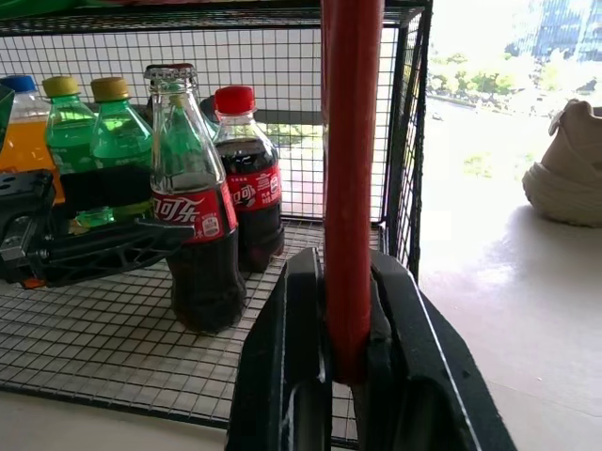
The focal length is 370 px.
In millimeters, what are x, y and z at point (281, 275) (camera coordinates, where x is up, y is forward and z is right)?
(-11, 79, -3)

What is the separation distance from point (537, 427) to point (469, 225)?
0.251 m

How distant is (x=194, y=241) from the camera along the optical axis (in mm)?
243

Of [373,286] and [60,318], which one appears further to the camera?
[60,318]

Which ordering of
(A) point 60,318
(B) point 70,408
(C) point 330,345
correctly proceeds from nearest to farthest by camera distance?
(C) point 330,345, (B) point 70,408, (A) point 60,318

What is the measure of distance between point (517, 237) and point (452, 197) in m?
0.108

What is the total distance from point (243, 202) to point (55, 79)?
0.220 meters

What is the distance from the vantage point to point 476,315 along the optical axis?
0.290 m

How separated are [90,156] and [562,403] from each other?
0.420 m

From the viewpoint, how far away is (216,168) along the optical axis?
24.8 centimetres

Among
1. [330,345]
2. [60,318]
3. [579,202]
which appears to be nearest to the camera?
[330,345]

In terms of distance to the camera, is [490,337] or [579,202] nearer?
[490,337]

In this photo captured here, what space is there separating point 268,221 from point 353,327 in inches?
10.08

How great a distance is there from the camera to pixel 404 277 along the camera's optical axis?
75 mm

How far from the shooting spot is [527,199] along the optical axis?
0.473 m

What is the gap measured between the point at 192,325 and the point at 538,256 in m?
0.331

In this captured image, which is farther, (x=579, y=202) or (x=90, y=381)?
(x=579, y=202)

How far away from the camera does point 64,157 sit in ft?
1.141

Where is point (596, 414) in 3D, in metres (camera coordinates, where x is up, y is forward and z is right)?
(-0.113, 0.212, 0.174)

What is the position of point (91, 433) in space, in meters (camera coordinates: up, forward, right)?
(-0.120, 0.204, -0.115)

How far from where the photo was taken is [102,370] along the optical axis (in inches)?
9.51

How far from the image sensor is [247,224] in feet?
1.013

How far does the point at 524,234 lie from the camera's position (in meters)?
0.399
